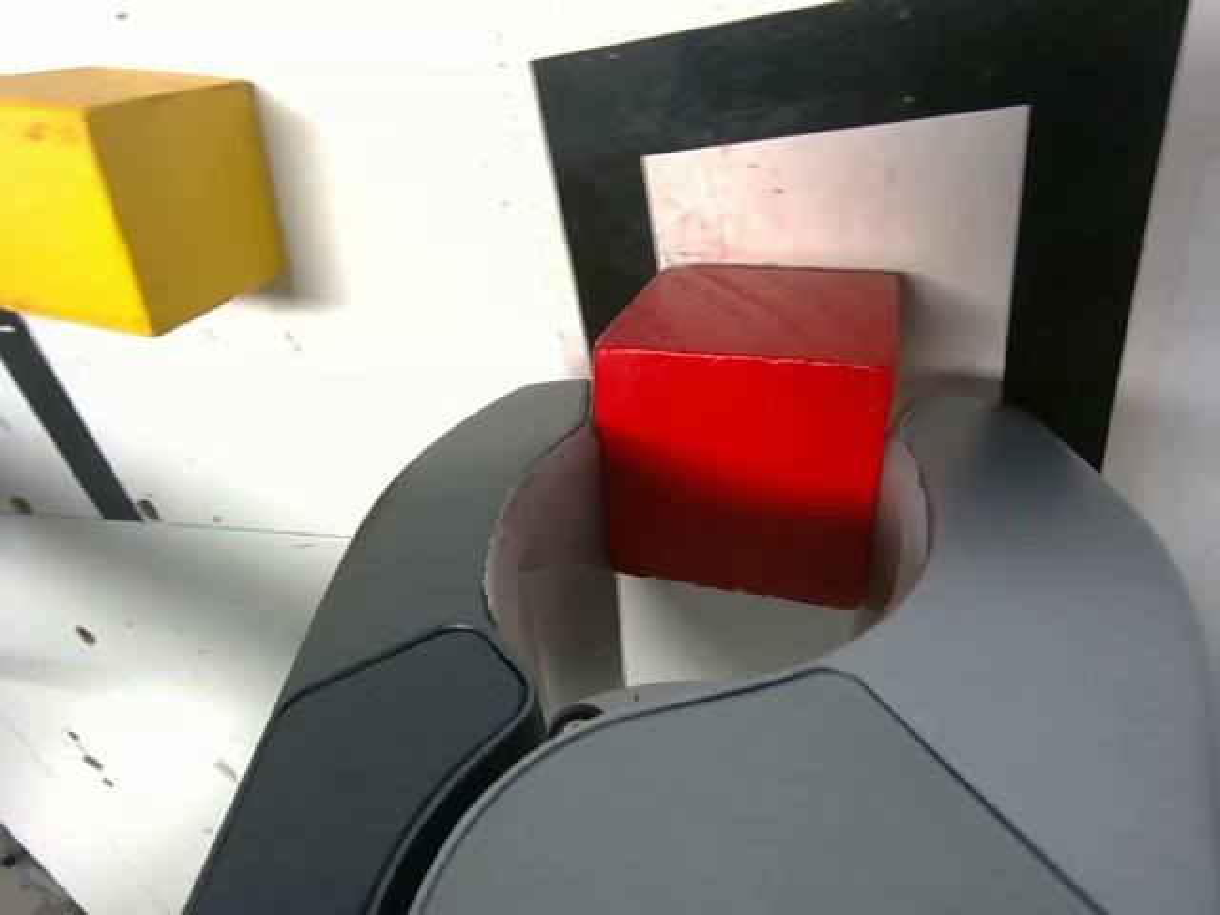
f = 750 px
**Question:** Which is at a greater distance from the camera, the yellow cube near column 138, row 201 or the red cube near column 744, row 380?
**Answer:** the yellow cube

